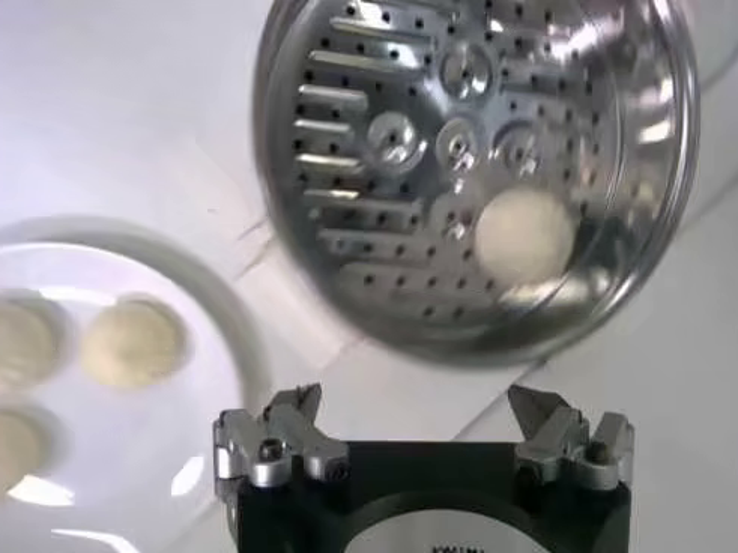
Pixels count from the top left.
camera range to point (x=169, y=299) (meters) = 0.463
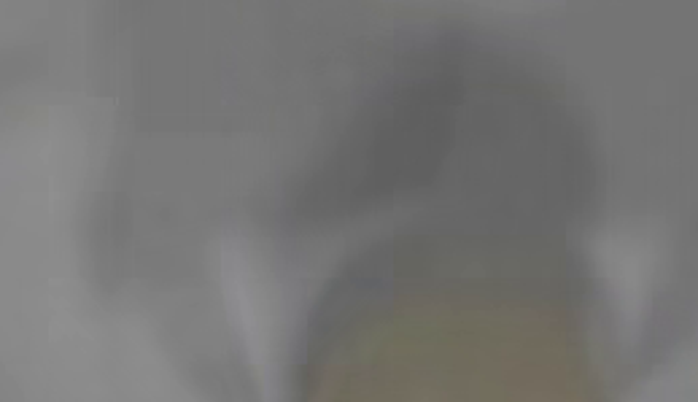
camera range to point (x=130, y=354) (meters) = 0.229
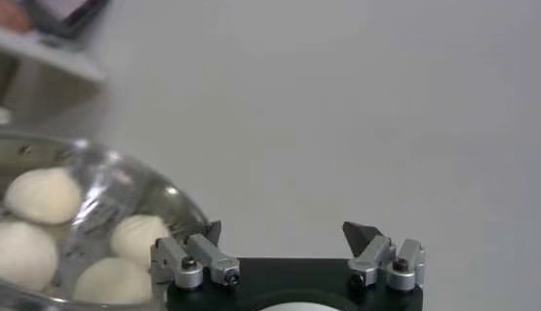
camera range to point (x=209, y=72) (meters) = 0.741
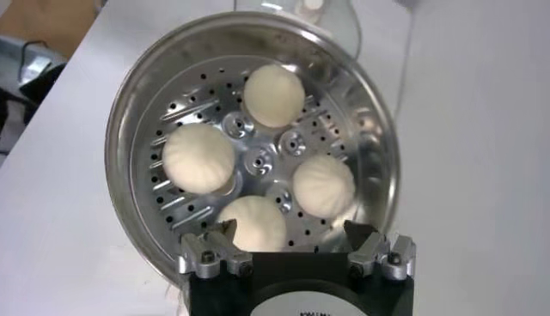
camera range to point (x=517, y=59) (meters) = 0.775
